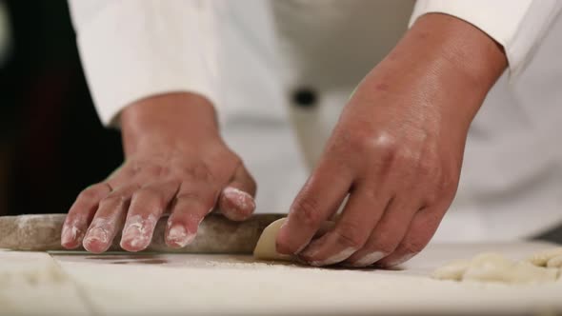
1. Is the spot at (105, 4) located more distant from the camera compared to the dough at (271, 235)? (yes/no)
Yes.
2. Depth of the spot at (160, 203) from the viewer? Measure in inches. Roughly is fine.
30 in.
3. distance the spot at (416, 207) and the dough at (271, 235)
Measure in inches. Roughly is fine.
4 in.
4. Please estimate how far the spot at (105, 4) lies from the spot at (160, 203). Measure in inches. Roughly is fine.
11 in.
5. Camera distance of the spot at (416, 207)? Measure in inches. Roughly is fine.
27 in.
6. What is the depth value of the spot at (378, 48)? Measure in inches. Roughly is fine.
39 in.
